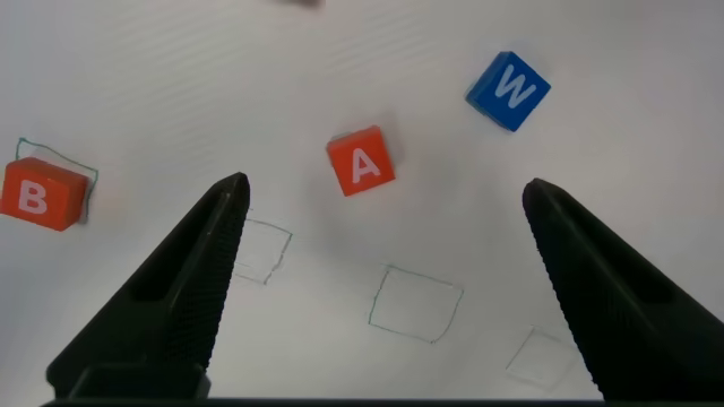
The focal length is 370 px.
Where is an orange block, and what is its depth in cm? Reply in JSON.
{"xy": [43, 188], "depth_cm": 18.6}
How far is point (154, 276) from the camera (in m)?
0.082
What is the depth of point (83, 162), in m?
0.197
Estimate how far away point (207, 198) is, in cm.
10.5
